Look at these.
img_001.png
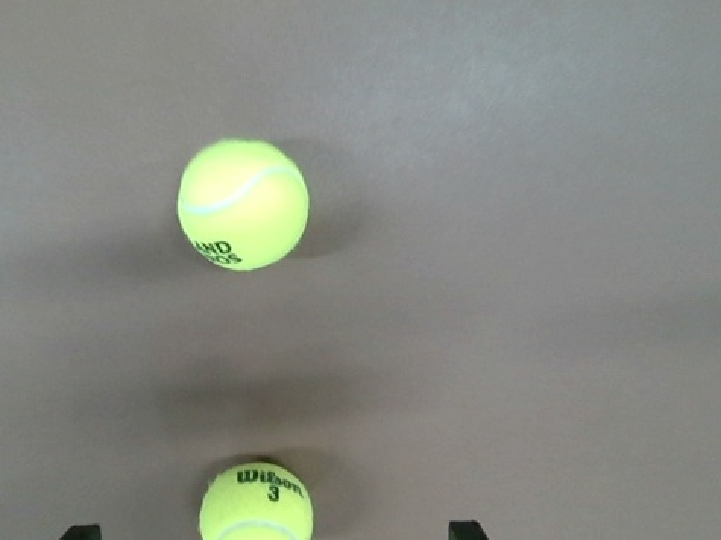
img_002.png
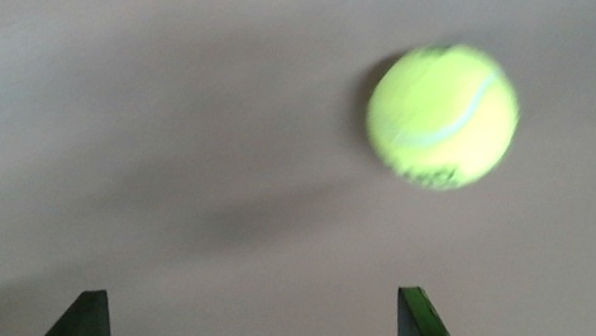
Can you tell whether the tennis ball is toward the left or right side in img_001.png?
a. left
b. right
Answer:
a.
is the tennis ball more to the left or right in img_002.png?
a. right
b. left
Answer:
a.
